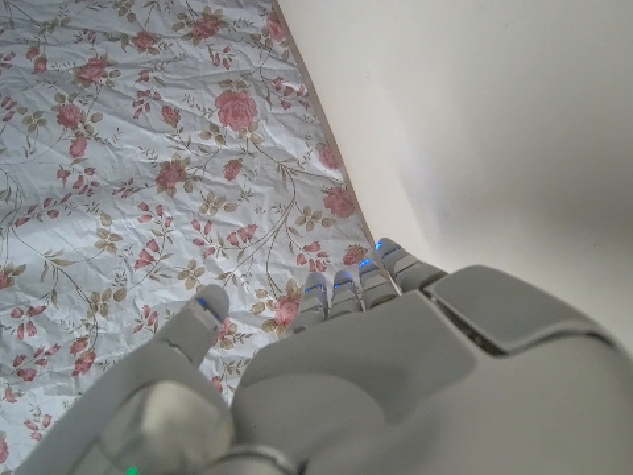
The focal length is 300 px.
<question>How far back from the lens is point column 504, row 67?</question>
<answer>around 0.120 m</answer>
<question>Checking: how far is point column 243, row 136 from my camera right now?</question>
<answer>around 0.603 m</answer>
<question>Depth of point column 77, row 292 from the viewer?</question>
<answer>around 0.534 m</answer>
<question>whats closer to the camera point column 293, row 255 or point column 40, row 112</question>
<answer>point column 293, row 255</answer>
<question>Could you estimate how far point column 310, row 181 is from the camera?</question>
<answer>around 0.577 m</answer>
<question>Estimate the camera's range to point column 244, row 119.</question>
<answer>around 0.605 m</answer>
